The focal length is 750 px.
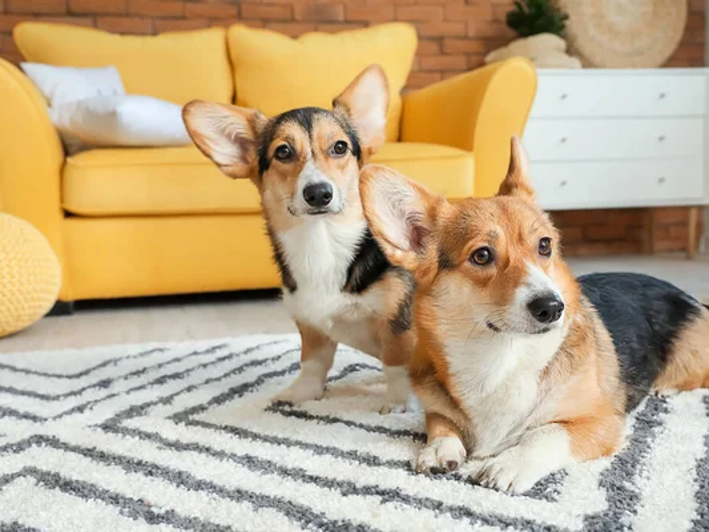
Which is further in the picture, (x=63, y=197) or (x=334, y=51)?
(x=334, y=51)

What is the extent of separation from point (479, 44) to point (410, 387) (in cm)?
337

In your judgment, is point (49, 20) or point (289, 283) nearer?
point (289, 283)

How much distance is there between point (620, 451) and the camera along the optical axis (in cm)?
122

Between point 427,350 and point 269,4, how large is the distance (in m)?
3.33

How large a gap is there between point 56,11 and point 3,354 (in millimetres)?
2455

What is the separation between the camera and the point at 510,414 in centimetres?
122

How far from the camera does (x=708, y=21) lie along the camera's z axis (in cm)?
465

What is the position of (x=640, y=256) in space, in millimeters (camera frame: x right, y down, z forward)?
(1733, -60, 4551)

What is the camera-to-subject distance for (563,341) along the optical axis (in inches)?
49.4

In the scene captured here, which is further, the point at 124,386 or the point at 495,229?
the point at 124,386

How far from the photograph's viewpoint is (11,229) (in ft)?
7.78

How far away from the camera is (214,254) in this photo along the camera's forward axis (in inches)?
116

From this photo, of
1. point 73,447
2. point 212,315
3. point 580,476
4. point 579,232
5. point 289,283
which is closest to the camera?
point 580,476

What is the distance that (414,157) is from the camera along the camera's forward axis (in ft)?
9.47

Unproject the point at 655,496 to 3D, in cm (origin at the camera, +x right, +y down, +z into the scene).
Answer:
(42, 32, 104)

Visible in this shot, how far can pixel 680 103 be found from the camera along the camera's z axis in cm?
405

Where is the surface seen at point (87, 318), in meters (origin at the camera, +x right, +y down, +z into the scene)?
(-1.00, 0.20, 2.79)

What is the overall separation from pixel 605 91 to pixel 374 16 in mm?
1358

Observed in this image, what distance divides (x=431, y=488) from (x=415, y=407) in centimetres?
42

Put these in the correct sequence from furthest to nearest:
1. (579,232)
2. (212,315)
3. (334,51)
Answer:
(579,232) > (334,51) > (212,315)

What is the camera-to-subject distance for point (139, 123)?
9.41 ft

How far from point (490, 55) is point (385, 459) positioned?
11.4 feet
